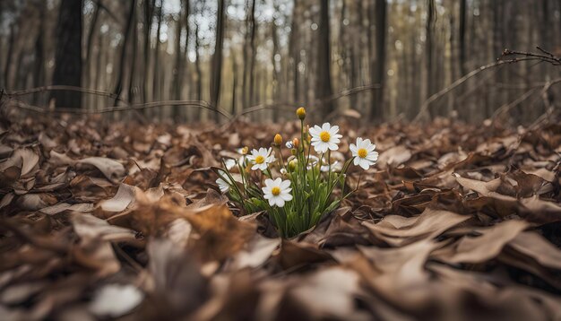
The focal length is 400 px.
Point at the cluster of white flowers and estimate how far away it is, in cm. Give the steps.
Position in the image: (320, 146)
Edge pixels: (218, 184), (374, 144)
Size in pixels = √((374 − 218)² + (184 − 144)²) = 161 px
Real size ≈ 18.1 cm
Distance = focal length × real size / size in pixels = 400 × 18.1 / 161 = 45.0 cm
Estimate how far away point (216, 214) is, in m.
0.390
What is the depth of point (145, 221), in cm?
40.8
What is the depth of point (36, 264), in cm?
35.3
